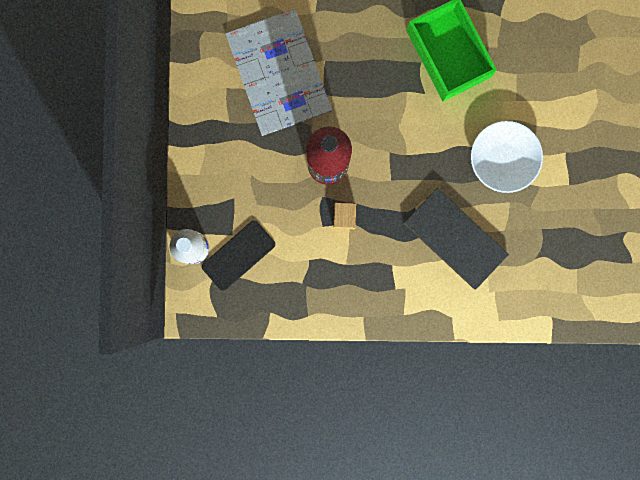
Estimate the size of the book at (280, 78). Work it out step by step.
Actual size ≈ 23.2 cm
Endpoints: (260, 21), (296, 122)
Size in the image = √((296 − 260)² + (122 − 21)²) = 107 px
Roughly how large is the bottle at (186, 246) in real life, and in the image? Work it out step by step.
Actual size ≈ 7.9 cm
Endpoints: (170, 246), (208, 246)
Size in the image = 208 − 170 = 38 px
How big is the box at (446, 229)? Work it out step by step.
Actual size ≈ 20.5 cm
Endpoints: (420, 205), (491, 271)
Size in the image = √((491 − 420)² + (271 − 205)²) = 97 px
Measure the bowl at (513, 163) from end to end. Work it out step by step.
Actual size ≈ 14.8 cm
Endpoints: (482, 131), (531, 181)
Size in the image = √((531 − 482)² + (181 − 131)²) = 70 px
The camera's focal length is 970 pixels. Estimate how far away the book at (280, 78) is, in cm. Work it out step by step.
Depth = focal length × actual size ÷ size in the image = 970 × 23.2 ÷ 107 = 210.3 cm
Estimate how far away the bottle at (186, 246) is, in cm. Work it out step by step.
Depth = focal length × actual size ÷ size in the image = 970 × 7.9 ÷ 38 = 201.7 cm
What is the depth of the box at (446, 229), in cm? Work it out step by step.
Depth = focal length × actual size ÷ size in the image = 970 × 20.5 ÷ 97 = 205.0 cm
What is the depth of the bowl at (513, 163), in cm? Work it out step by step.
Depth = focal length × actual size ÷ size in the image = 970 × 14.8 ÷ 70 = 205.1 cm
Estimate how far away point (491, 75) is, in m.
2.058
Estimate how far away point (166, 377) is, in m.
2.671
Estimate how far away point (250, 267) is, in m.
2.066
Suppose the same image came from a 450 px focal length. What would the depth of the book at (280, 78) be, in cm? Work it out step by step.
Depth = focal length × actual size ÷ size in the image = 450 × 23.2 ÷ 107 = 97.6 cm
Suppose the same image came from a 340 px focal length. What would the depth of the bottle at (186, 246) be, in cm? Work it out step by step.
Depth = focal length × actual size ÷ size in the image = 340 × 7.9 ÷ 38 = 70.7 cm
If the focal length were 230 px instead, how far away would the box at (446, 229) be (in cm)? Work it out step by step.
Depth = focal length × actual size ÷ size in the image = 230 × 20.5 ÷ 97 = 48.6 cm
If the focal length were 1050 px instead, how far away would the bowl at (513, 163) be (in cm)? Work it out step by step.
Depth = focal length × actual size ÷ size in the image = 1050 × 14.8 ÷ 70 = 222.0 cm
